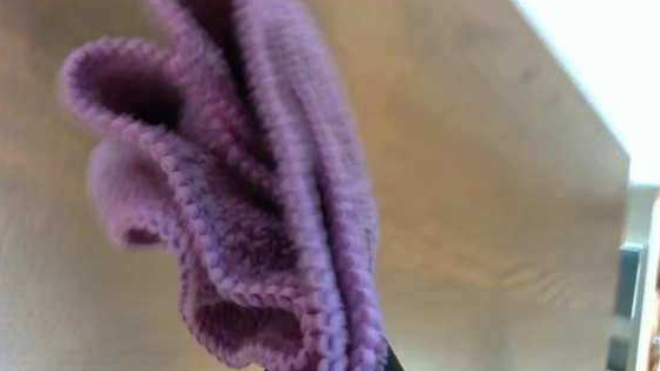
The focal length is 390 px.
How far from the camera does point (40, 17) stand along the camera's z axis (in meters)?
0.18

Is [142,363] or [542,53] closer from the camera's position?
[142,363]

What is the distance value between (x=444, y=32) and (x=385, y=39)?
9.4cm

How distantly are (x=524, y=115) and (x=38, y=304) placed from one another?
1.801ft

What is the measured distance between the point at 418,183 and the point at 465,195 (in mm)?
87

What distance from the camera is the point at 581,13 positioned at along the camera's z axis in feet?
1.59

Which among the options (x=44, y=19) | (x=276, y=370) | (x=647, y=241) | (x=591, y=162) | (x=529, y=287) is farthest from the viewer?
(x=647, y=241)

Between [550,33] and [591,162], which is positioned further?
[591,162]

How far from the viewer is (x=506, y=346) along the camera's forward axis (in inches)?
20.26

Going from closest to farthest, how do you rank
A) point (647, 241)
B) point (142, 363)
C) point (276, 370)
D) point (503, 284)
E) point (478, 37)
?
point (276, 370) < point (142, 363) < point (478, 37) < point (503, 284) < point (647, 241)

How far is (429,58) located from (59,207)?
33.2cm

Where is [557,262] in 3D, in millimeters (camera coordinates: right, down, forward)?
(371, 126, 621)

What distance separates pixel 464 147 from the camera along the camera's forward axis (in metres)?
0.43

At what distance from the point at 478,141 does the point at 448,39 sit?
0.12 metres

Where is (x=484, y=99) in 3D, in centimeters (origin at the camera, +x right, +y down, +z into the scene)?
(18.2, -10.1, 45.1)

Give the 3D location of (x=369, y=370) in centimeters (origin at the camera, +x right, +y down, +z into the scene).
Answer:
(0.6, 2.9, 6.1)

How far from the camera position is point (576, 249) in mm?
677

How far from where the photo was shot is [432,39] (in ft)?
1.25

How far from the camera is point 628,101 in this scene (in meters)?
0.65

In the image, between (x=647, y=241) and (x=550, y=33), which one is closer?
(x=550, y=33)

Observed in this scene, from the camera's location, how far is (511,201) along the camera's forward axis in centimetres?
50.3

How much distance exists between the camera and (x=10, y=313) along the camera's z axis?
17.9 cm

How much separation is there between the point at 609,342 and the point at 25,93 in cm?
108.4
